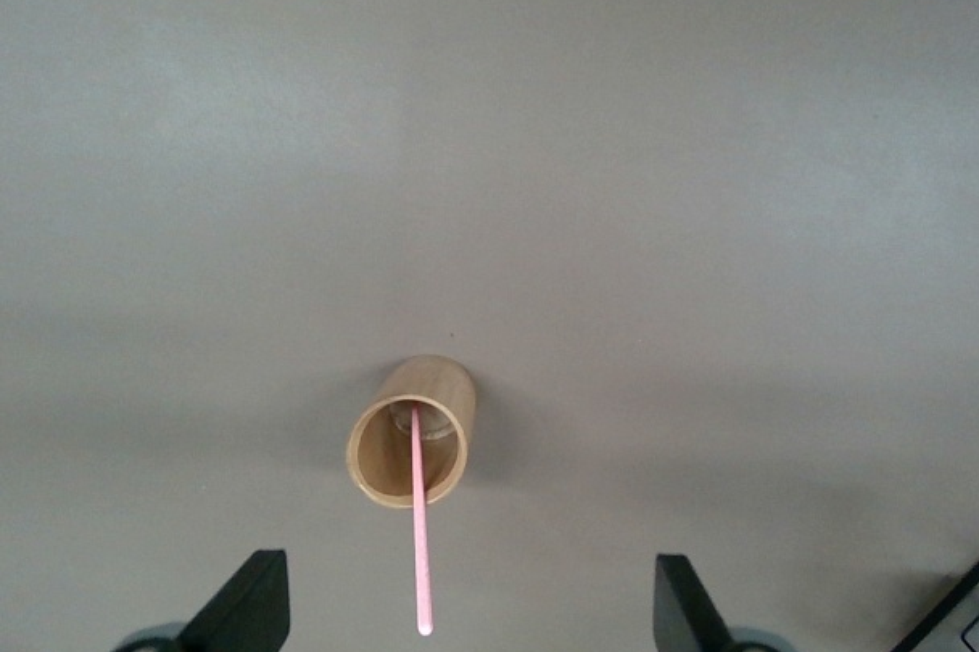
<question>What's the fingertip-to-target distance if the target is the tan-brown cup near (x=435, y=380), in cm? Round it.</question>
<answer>About 31 centimetres straight-line.</answer>
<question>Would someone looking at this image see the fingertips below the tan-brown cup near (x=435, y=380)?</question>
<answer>Yes.</answer>
